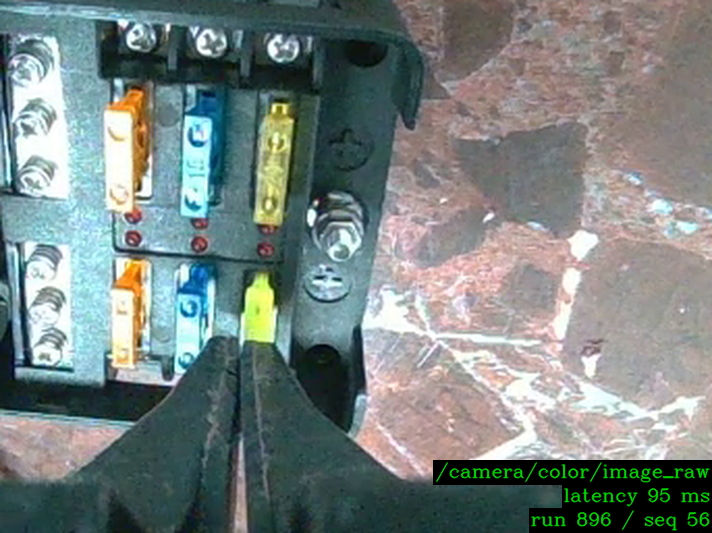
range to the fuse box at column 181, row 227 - 15.0 cm
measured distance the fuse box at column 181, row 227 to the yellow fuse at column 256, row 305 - 2.1 cm
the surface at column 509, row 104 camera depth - 16.6 cm
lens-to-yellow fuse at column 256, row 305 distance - 15.4 cm
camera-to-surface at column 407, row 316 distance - 19.0 cm
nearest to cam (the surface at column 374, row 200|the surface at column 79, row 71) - the surface at column 79, row 71
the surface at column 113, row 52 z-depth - 13.5 cm
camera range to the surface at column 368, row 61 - 14.5 cm
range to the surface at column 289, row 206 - 14.8 cm
